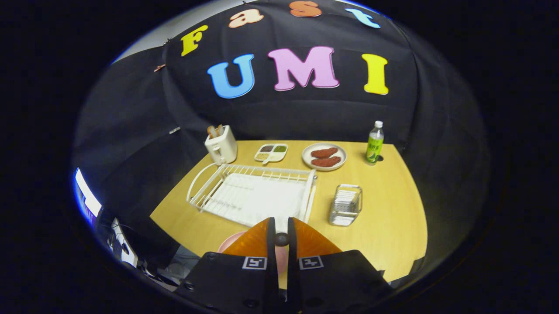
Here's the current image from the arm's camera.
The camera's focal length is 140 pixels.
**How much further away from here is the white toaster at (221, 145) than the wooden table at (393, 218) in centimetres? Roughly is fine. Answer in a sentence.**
Relative to the wooden table at (393, 218), the white toaster at (221, 145) is further back by 30 centimeters.

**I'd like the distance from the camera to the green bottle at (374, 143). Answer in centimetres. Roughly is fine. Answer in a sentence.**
Looking through the camera, the green bottle at (374, 143) is about 47 centimeters away.

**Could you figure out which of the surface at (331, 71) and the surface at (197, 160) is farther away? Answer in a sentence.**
Of the surface at (331, 71) and the surface at (197, 160), the more remote from the camera is the surface at (197, 160).

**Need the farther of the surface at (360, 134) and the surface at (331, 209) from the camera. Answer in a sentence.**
Of the surface at (360, 134) and the surface at (331, 209), the camera is farther from the surface at (360, 134).

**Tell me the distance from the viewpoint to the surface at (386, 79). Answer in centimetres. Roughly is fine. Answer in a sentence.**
The photo places the surface at (386, 79) at a depth of 51 centimeters.

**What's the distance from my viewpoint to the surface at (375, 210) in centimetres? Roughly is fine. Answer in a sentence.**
The camera is separated from the surface at (375, 210) by 36 centimeters.

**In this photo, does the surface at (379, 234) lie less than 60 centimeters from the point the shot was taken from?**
Yes

